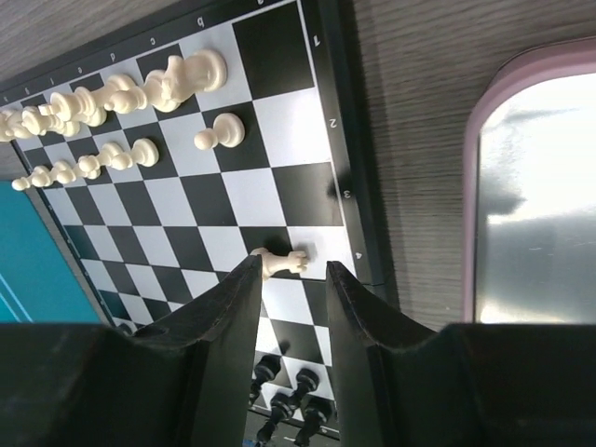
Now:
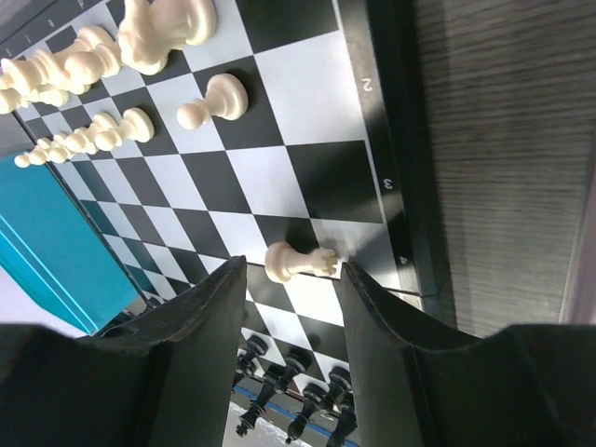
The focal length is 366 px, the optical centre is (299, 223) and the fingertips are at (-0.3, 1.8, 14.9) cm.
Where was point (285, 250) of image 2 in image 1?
[265, 254]
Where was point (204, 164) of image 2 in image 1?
[200, 185]
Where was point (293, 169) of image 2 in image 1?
[276, 186]
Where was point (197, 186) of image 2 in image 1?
[191, 204]
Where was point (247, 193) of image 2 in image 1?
[235, 208]
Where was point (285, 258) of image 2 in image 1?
[265, 259]
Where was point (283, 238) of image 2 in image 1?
[262, 245]
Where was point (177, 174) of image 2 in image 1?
[173, 195]
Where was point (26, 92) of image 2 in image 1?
[64, 119]
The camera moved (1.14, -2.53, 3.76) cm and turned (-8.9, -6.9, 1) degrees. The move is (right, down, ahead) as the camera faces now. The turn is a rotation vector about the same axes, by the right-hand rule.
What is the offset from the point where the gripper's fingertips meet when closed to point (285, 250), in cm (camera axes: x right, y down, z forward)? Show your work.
In image 1: (265, 254)
Lens distortion: small
Corrected for the turn = (265, 254) rotated by (8.9, 6.9, -1) degrees = (309, 197)
Disparity in y = 197 - 250 = -53 px
Pixels from centre = 197 - 223 = -26 px
Depth = (focal length * move down - pixels from centre * move ahead) / disparity = (366 * (-2.53) - (-26) * 3.76) / (-53) = (-925.98 - (-97.76)) / (-53) = -828.22 / (-53) = 15.6 cm
Right of the camera = (x - centre x) * depth / focal length = (285 - 299) * 15.6 / 366 = -0.6 cm
Down from the camera = (y - centre y) * depth / focal length = (250 - 223) * 15.6 / 366 = 1.2 cm
From the fingertips = (right, down, depth) - fingertips = (-0.6, 1.2, 15.6) - (-0.3, 1.8, 14.9) = (-0.3, -0.6, 0.7) cm
Between the fingers? maybe
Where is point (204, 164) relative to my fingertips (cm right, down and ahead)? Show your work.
In image 1: (200, 185)
Lens distortion: small
Corrected for the turn = (200, 185) rotated by (8.9, 6.9, -1) degrees = (243, 129)
Disparity in x = 243 - 204 = 39 px
Pixels from centre = 243 - 299 = -56 px
Depth = (focal length * move right - pixels from centre * move ahead) / disparity = (366 * 1.14 - (-56) * 3.76) / 39 = (417.24 - (-210.56)) / 39 = 627.8 / 39 = 16.1 cm
Right of the camera = (x - centre x) * depth / focal length = (204 - 299) * 16.1 / 366 = -4.2 cm
Down from the camera = (y - centre y) * depth / focal length = (164 - 223) * 16.1 / 366 = -2.6 cm
From the fingertips = (right, down, depth) - fingertips = (-4.2, -2.6, 16.1) - (-0.3, 1.8, 14.9) = (-3.9, -4.4, 1.2) cm
Between the fingers? no
